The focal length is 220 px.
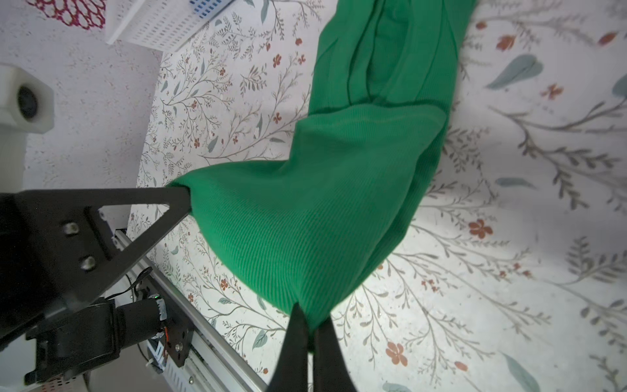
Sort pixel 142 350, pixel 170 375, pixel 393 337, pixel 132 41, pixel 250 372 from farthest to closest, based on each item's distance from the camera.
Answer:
pixel 142 350, pixel 132 41, pixel 170 375, pixel 250 372, pixel 393 337

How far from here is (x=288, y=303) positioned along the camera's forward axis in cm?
8.9

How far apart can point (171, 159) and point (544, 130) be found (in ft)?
1.768

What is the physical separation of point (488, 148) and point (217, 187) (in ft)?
0.662

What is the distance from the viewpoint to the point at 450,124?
187 millimetres

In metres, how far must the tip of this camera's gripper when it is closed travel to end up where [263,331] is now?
0.226

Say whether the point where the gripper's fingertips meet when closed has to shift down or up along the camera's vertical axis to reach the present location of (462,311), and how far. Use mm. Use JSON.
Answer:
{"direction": "down", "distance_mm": 38}

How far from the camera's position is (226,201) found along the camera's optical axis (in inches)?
4.87

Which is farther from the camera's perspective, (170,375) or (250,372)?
(170,375)

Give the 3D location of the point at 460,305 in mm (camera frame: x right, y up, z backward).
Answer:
(118, -85, -172)

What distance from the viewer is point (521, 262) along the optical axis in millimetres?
156

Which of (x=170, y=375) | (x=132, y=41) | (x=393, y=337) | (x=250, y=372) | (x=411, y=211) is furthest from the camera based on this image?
(x=132, y=41)

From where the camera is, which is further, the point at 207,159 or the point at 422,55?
the point at 207,159

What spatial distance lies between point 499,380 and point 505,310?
0.046 metres

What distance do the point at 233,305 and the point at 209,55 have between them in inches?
16.00

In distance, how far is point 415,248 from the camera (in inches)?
7.59

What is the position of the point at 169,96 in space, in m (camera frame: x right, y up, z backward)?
(-0.309, 0.192, -0.477)

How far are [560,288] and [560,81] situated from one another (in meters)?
0.133

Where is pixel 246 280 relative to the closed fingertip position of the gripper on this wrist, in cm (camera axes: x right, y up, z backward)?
(-3.0, 1.1, -0.9)

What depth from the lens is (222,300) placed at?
32.5 cm

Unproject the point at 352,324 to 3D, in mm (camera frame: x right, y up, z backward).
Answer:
(40, -124, -217)

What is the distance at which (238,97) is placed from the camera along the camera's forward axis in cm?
34.7

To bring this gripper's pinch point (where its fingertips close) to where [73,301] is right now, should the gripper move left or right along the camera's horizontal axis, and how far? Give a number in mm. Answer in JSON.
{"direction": "left", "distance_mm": 127}

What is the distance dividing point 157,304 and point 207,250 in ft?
0.481

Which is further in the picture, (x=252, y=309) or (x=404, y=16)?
(x=252, y=309)

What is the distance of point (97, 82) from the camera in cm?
49.5

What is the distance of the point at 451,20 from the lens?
18.2 centimetres
